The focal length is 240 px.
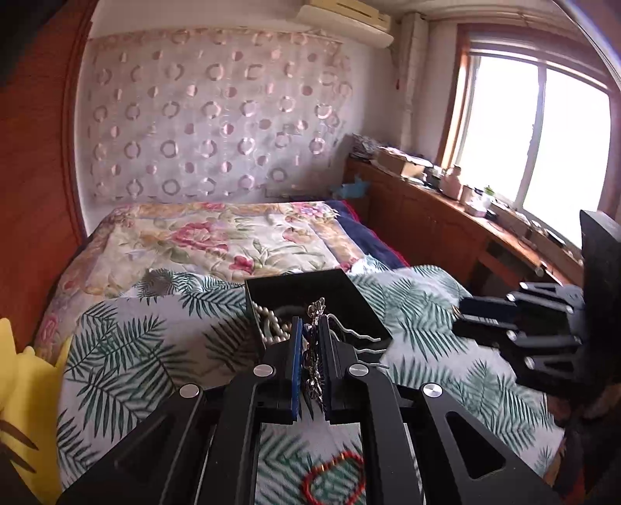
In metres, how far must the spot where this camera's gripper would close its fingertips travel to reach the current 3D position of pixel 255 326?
0.120

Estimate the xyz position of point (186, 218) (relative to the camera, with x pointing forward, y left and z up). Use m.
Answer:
(1.110, 0.644, 0.242)

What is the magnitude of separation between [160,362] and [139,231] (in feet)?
3.153

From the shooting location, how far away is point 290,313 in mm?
291

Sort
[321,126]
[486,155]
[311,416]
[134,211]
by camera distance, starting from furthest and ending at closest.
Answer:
[321,126] > [486,155] > [134,211] > [311,416]

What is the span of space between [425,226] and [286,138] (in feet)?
4.378

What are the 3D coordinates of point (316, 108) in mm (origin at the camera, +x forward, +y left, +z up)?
(1743, -52, 1348)

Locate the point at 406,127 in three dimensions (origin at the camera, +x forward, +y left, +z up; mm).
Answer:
(1774, -867, 1240)

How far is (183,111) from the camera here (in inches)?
53.81

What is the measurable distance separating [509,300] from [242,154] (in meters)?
2.029

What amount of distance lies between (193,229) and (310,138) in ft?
4.548

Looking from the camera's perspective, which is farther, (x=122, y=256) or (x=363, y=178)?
(x=363, y=178)

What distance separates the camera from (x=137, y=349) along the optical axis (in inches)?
8.57

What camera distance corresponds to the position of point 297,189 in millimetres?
2130

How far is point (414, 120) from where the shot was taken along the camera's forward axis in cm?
175.9

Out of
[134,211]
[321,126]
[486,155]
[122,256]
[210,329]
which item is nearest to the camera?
[210,329]

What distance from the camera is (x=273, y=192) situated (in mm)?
2091

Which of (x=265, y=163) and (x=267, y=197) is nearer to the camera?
(x=265, y=163)

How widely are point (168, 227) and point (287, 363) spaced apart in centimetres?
116.6

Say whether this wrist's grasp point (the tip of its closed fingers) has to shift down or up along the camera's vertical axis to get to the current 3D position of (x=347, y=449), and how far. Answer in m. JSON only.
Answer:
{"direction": "down", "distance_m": 0.141}

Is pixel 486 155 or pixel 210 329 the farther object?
pixel 486 155

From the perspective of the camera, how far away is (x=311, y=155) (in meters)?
1.990

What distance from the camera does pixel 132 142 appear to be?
51.40 inches

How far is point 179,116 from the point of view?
4.521ft

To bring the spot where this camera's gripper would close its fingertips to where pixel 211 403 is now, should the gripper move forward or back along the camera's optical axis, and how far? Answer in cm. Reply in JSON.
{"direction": "back", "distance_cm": 6.3}

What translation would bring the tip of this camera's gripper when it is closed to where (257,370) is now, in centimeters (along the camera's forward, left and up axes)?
(-5.1, 1.9, -0.4)

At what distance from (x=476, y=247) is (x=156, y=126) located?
2366 mm
